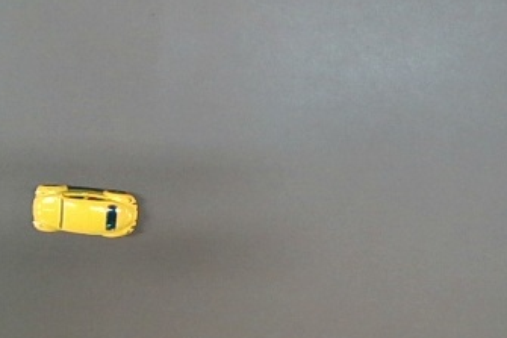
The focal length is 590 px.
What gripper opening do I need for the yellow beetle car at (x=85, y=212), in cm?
4.3 centimeters.
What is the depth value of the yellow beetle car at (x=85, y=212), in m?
0.571 meters.
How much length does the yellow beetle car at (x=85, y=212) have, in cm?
10.5 centimeters.
